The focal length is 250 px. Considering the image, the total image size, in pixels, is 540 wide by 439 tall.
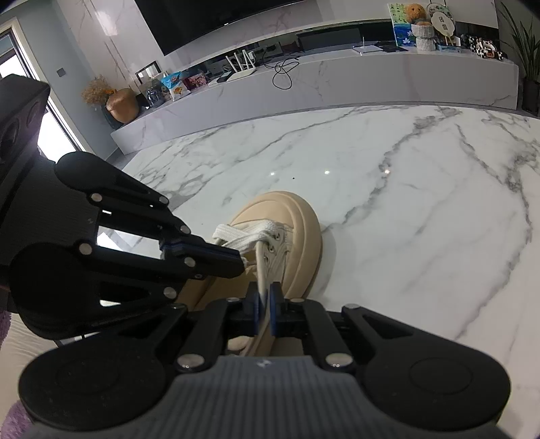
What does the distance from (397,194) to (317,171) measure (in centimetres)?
12.3

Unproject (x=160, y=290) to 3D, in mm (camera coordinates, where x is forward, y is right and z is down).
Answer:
(119, -53, 32)

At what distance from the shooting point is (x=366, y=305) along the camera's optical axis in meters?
0.207

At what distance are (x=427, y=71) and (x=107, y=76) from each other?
9.176 ft

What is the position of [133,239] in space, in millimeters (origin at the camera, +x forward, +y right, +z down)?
(415, -239, 22)

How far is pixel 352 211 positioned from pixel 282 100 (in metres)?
1.425

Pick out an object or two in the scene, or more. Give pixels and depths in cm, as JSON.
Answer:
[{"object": "shoe", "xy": [290, 236], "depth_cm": 21.9}, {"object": "marble table", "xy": [422, 203], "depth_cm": 25.4}]

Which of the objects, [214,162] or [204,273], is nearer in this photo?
[204,273]

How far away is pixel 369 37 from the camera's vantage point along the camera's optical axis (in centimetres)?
119.8

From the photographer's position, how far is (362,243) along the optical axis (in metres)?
0.252

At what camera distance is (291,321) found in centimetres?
9.8

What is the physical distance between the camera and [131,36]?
4.911ft

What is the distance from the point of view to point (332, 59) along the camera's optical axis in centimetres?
117.0

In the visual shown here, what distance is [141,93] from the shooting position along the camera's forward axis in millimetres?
1998

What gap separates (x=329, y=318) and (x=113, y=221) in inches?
5.21

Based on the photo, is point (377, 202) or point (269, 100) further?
point (269, 100)

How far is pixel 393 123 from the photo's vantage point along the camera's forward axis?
1.238 ft

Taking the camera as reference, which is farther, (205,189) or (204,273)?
(205,189)
